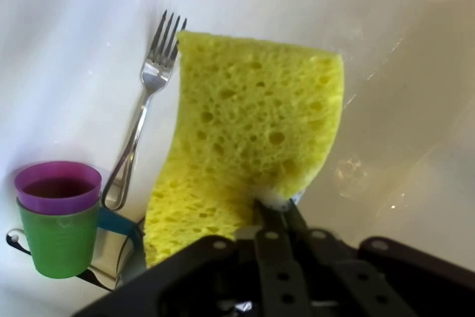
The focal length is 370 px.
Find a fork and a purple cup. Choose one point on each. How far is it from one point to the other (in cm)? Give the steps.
Fork: pixel (157, 67), depth ≈ 35.9 cm
Purple cup: pixel (54, 170), depth ≈ 37.9 cm
Offset in the image plane ≈ 14.7 cm
Depth offset = 37.9 − 35.9 = 2.0 cm
Straight-line distance = √(offset in the image plane² + depth offset²) = √(14.7² + 2.0²) = 14.8 cm
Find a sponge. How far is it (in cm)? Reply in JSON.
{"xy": [258, 117], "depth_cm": 14.1}
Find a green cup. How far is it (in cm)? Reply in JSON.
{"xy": [61, 235], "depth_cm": 33.8}
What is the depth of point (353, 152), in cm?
40.9
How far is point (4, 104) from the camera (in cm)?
35.5
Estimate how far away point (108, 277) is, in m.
0.43
